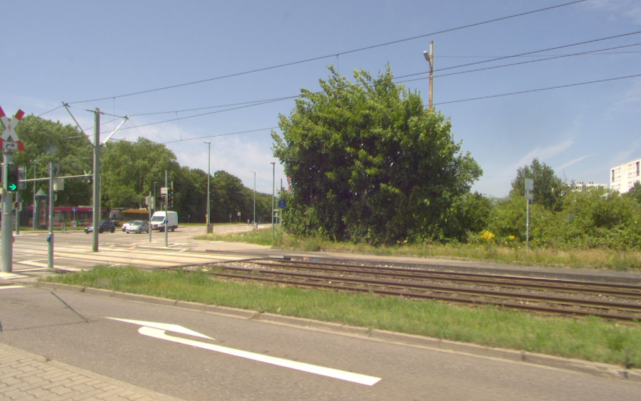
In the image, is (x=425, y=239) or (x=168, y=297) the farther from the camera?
(x=425, y=239)

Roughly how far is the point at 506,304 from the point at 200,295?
6726 mm

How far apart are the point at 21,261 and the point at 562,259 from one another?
71.2 feet

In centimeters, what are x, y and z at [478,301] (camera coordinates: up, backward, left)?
(-227, -1027, -372)

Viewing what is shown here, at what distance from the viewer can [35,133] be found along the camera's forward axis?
76.0m

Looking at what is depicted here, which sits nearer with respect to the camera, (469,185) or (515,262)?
(515,262)

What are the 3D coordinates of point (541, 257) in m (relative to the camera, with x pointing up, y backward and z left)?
(-2.42, -19.36, -9.78)

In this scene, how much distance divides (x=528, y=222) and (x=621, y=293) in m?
9.86

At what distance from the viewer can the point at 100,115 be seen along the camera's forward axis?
2364 centimetres

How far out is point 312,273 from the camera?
50.2 ft

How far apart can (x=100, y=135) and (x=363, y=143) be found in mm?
14179

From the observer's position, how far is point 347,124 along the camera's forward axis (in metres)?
25.2

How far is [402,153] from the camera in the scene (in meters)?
24.6

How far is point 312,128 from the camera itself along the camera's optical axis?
26.3 meters

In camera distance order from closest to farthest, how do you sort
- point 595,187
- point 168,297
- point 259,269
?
point 168,297 < point 259,269 < point 595,187

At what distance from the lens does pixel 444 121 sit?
23756mm

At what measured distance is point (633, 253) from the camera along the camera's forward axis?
57.8 feet

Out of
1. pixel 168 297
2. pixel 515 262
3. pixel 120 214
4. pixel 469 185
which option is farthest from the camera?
pixel 120 214

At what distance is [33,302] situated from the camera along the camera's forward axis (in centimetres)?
820

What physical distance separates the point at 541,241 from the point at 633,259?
3.99m

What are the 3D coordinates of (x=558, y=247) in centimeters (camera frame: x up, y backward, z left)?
(-206, -2009, -1095)

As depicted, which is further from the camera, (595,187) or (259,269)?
(595,187)

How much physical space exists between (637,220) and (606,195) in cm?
177
